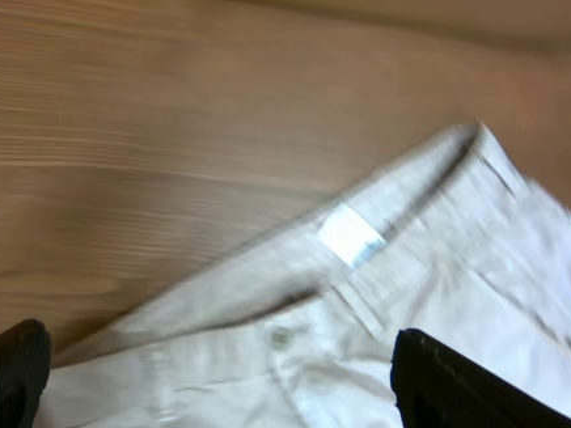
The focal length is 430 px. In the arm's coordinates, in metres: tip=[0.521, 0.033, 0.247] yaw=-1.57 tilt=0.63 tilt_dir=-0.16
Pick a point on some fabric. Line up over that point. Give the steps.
Fabric: pixel (256, 350)
Spot straight below the gripper: (184, 285)
Gap right in the image ≈ 0.057 m
Gap up in the image ≈ -0.049 m
Image right, in the arm's axes = (cos(yaw), sin(yaw)) = (cos(-1.57), sin(-1.57)) = (0.001, -1.000)
Image up, in the arm's axes = (-sin(yaw), cos(yaw)) = (1.000, 0.001)
Move = gap right · image right + gap up · image up = 0.057 · (0.001, -1.000) + (-0.049) · (1.000, 0.001) = (-0.049, -0.057) m
Target = tip + move = (0.521, 0.033) + (-0.049, -0.057) = (0.472, -0.024) m
Distance to move = √((-0.049)² + (-0.057)²) = 0.075 m
Lined up before moving (within 0.02 m)? 0.075 ≥ 0.02, so no
